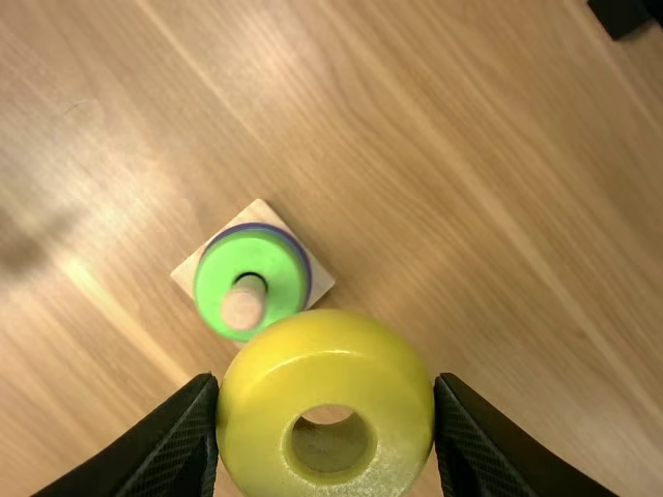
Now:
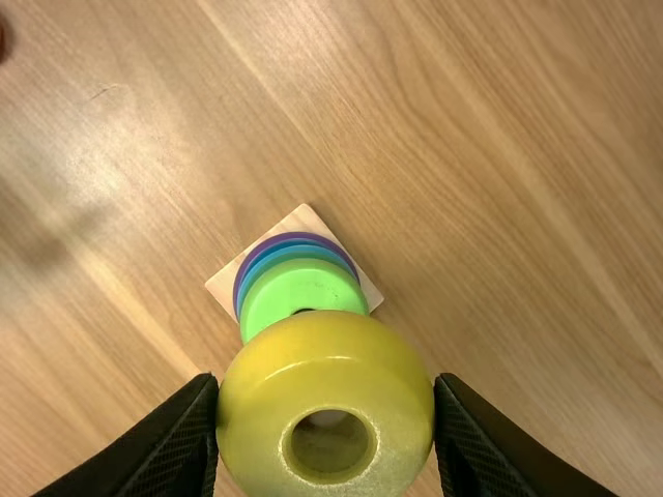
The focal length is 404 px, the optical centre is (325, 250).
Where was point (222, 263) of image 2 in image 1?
[186, 255]
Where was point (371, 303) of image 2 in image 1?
[323, 286]
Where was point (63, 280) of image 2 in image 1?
[39, 277]
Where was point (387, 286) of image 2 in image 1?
[338, 271]
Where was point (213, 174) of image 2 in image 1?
[176, 177]
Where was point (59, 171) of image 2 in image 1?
[34, 178]
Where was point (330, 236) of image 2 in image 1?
[283, 226]
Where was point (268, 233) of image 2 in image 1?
[227, 225]
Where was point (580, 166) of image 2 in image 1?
[508, 159]
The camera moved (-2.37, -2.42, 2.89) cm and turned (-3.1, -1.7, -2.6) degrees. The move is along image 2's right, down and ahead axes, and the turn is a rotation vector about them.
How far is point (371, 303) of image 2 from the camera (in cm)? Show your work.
Match in image 1: (323, 286)
Lens distortion: small
With the camera's turn undone = (323, 286) rotated by (3.1, 1.7, 2.6) degrees = (334, 264)
Shift in y = 264 - 303 = -39 px
Pixels from centre = 264 - 250 = 14 px
Depth = (focal length * move down - pixels from centre * move ahead) / shift = (404 * (-2.42) - 14 * 2.89) / (-39) = (-977.68 - 40.46) / (-39) = -1018.14 / (-39) = 26.1 cm
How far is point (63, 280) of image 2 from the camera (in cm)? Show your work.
Match in image 1: (39, 277)
Lens distortion: small
With the camera's turn undone = (39, 277) rotated by (3.1, 1.7, 2.6) degrees = (57, 242)
Shift in y = 242 - 280 = -38 px
Pixels from centre = 242 - 250 = -8 px
Depth = (focal length * move down - pixels from centre * move ahead) / shift = (404 * (-2.42) - (-8) * 2.89) / (-38) = (-977.68 - (-23.12)) / (-38) = -954.56 / (-38) = 25.1 cm
